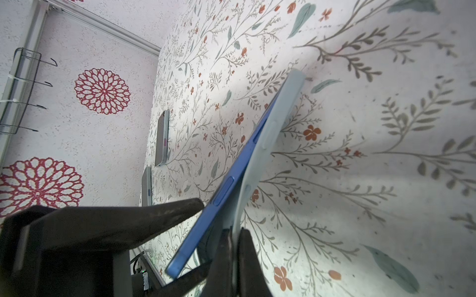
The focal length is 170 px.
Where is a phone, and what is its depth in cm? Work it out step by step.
Pixel: (162, 125)
Edge pixels: (160, 165), (163, 111)
Apparent span = sqrt((163 - 160)^2 + (165 - 111)^2) = 54 px
Actual span ≈ 14.9 cm
Depth = focal length * actual span / apparent span = 170 * 14.9 / 54 = 46.9 cm
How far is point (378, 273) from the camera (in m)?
0.10
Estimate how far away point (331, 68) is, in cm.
14.0
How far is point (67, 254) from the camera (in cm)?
9.1
